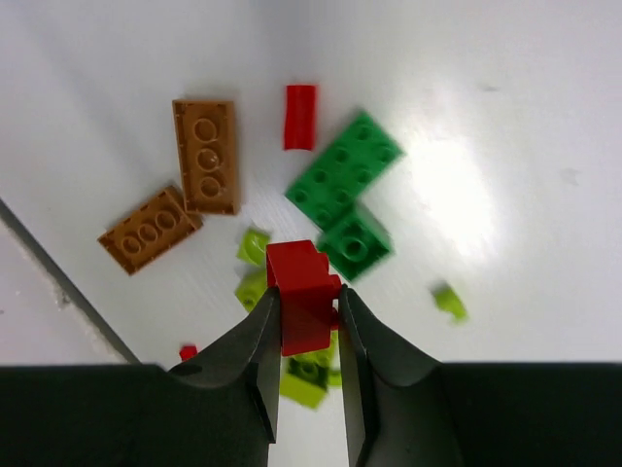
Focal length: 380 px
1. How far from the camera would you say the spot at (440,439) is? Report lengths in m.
approximately 0.041 m
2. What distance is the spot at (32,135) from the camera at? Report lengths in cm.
approximately 22.9 cm
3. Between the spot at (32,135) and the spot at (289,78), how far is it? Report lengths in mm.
approximately 162 mm
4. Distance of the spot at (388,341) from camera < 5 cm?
no
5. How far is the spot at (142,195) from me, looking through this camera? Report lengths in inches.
approximately 9.3 in
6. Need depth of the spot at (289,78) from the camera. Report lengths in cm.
approximately 19.9 cm
